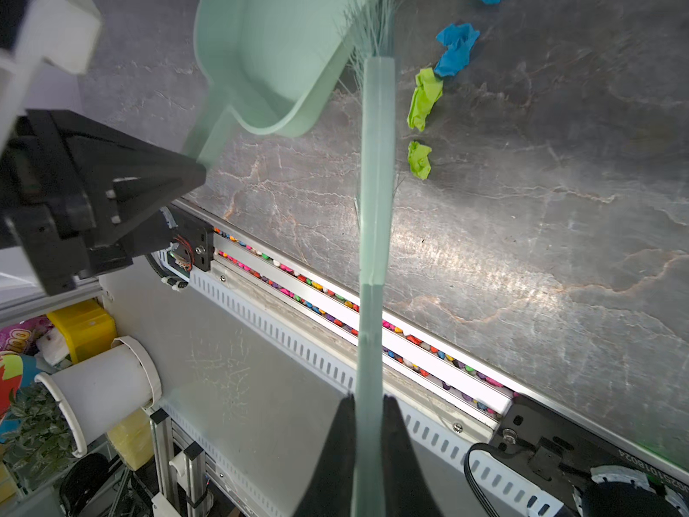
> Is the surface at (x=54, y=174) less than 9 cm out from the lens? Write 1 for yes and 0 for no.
0
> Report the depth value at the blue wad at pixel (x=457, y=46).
19 cm
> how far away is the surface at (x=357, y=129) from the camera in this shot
26 cm
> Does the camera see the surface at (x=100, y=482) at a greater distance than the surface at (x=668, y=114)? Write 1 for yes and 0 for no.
1
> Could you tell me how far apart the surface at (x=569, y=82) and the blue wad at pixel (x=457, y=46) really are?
8 cm
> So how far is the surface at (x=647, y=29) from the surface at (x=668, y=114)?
5 cm
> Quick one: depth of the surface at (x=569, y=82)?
17 cm
